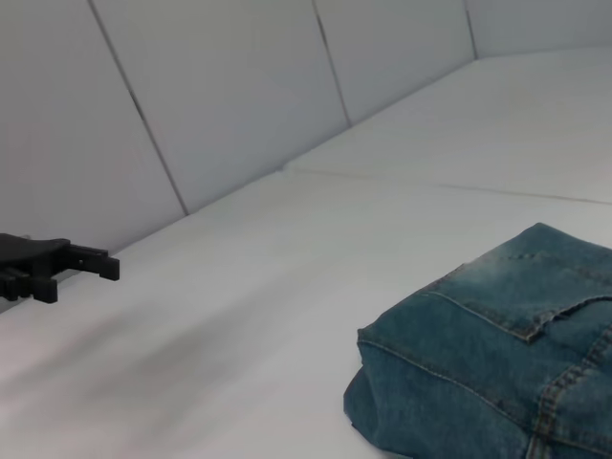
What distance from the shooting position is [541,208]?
60.4 centimetres

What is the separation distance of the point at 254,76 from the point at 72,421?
632mm

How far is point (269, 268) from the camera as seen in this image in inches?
27.15

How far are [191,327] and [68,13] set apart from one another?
0.49 meters

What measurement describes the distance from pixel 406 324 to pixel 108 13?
674 mm

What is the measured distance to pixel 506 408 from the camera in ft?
1.07

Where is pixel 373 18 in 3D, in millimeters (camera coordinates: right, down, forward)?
(115, -401, 1101)

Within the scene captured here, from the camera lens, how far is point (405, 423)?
364 mm

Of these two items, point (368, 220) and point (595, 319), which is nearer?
point (595, 319)

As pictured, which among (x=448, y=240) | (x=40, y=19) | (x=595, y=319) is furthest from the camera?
(x=40, y=19)

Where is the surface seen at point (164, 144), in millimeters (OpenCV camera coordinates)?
(-234, -137, 922)

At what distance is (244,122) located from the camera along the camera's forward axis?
3.254 feet

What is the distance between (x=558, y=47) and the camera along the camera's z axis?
112.6 cm

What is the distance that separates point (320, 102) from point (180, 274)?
1.534ft

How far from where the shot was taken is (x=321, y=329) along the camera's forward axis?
20.95 inches

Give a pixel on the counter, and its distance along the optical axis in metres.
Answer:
(287, 249), 0.721 metres

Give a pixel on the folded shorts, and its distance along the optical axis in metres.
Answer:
(497, 363), 0.349 metres

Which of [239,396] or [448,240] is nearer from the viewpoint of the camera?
[239,396]

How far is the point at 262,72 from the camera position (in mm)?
991
